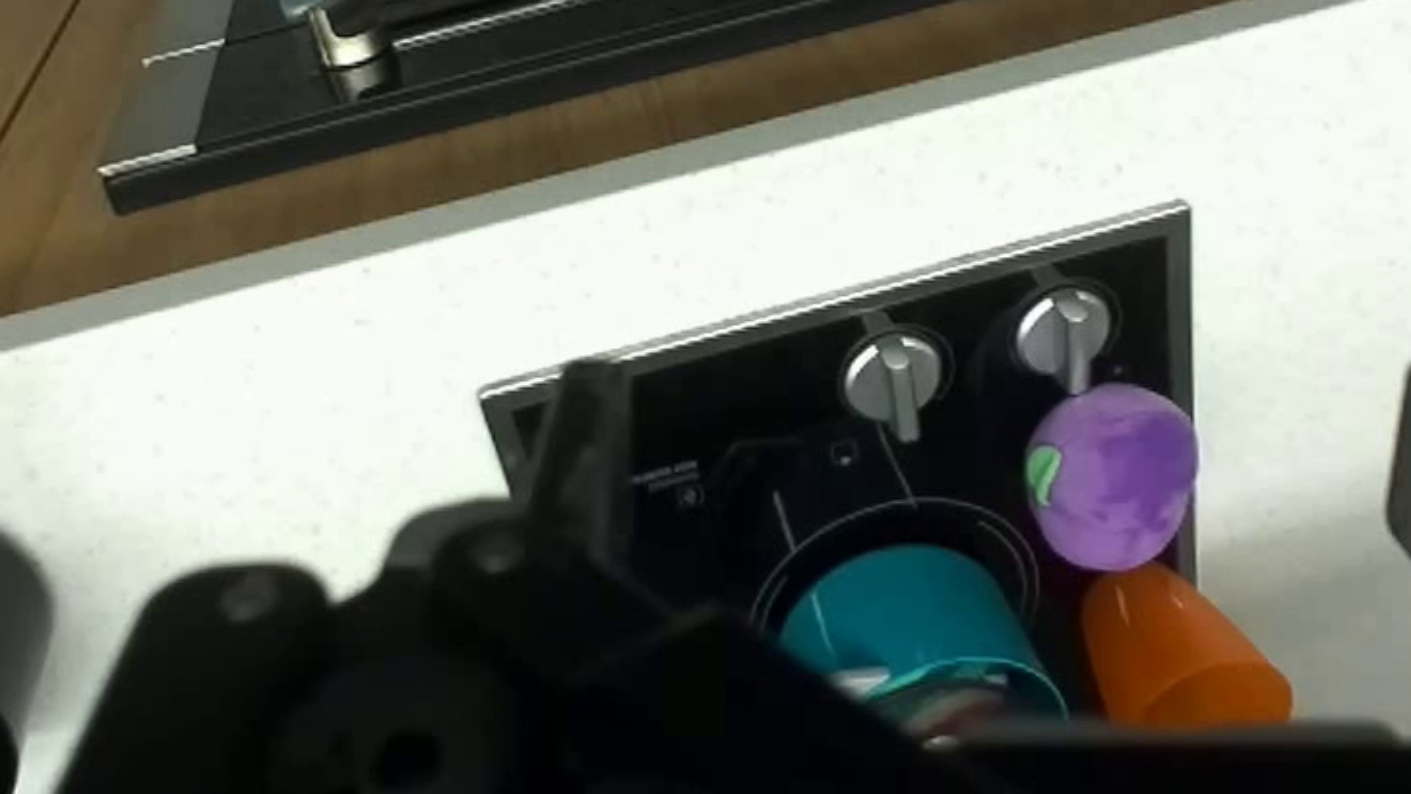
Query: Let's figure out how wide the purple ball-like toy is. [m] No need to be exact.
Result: Width-wise, the purple ball-like toy comes in at 0.07 m.
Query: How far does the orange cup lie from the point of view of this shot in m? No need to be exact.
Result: The orange cup is at a depth of 0.60 m.
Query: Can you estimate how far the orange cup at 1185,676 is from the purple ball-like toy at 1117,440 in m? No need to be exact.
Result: The orange cup at 1185,676 lies at a distance from the purple ball-like toy at 1117,440 of about 0.12 m.
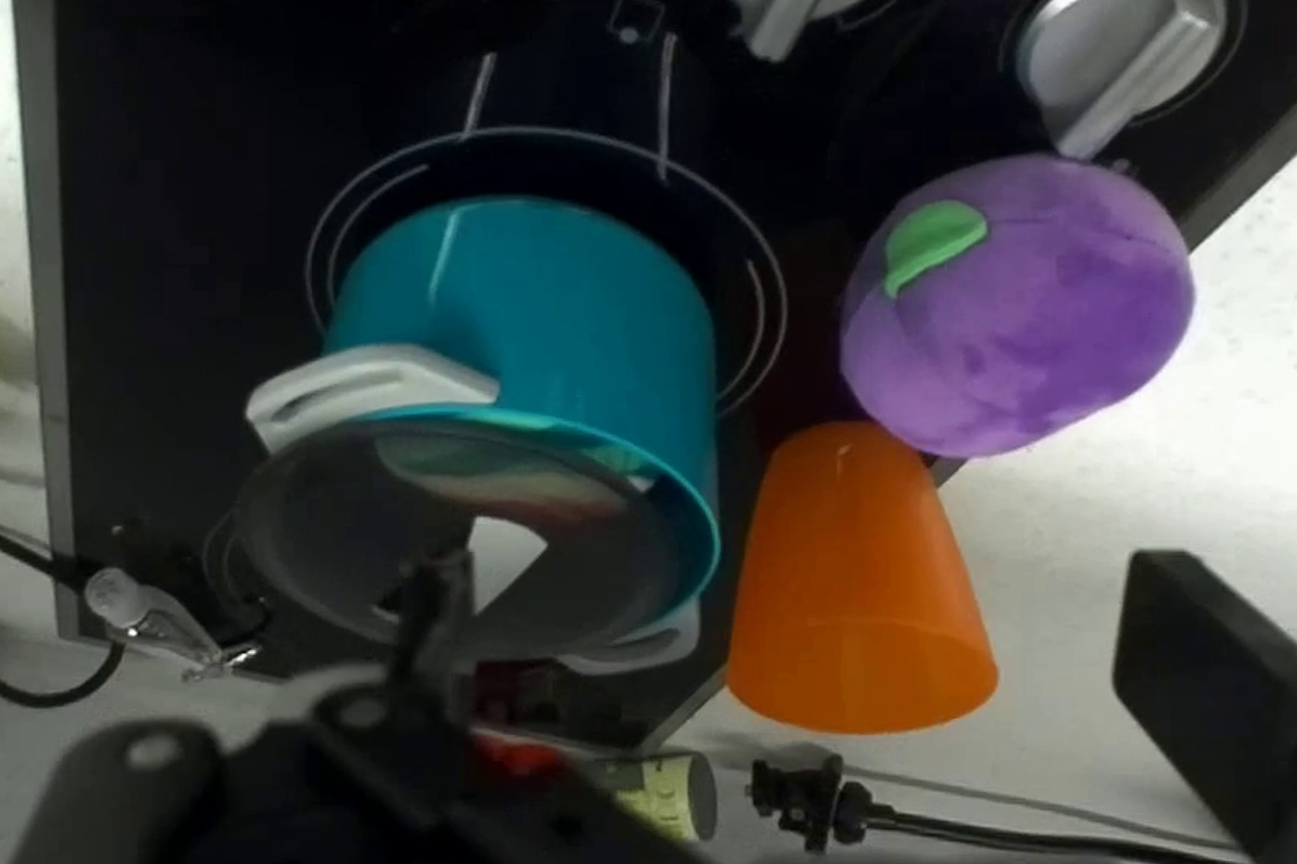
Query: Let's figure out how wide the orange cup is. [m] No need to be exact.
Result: Width-wise, the orange cup comes in at 0.07 m.
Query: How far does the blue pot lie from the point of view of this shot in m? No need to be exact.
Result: The blue pot is at a depth of 0.29 m.
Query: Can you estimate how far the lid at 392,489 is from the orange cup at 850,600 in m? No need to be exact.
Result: The lid at 392,489 lies at a distance from the orange cup at 850,600 of about 0.13 m.
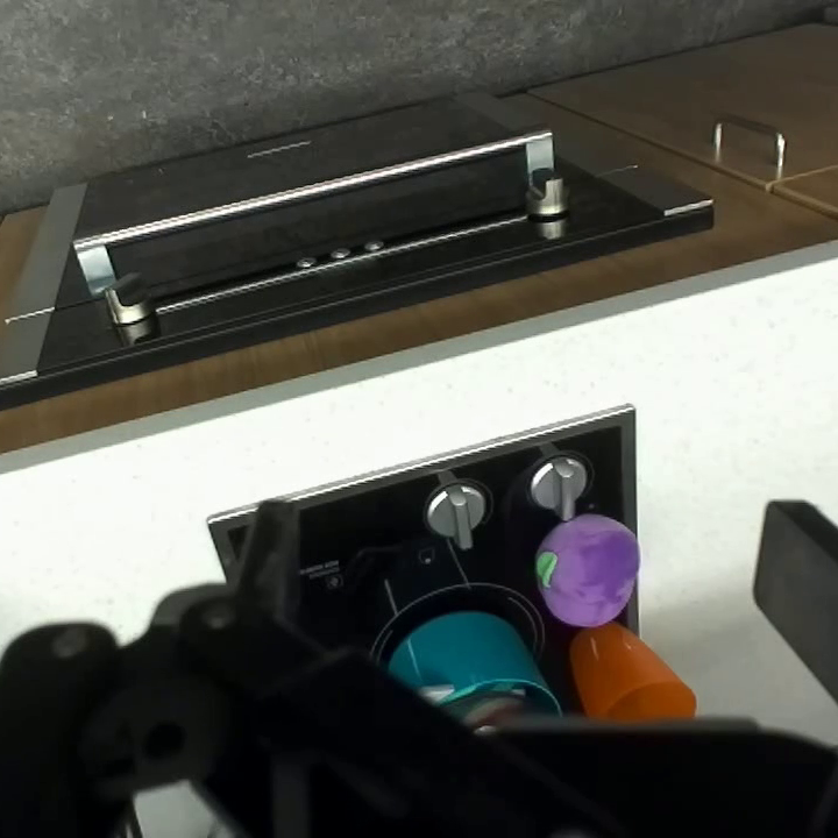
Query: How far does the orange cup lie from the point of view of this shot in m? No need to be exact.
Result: The orange cup is at a depth of 0.60 m.
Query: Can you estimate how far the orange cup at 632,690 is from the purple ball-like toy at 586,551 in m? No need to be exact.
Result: The orange cup at 632,690 lies at a distance from the purple ball-like toy at 586,551 of about 0.12 m.
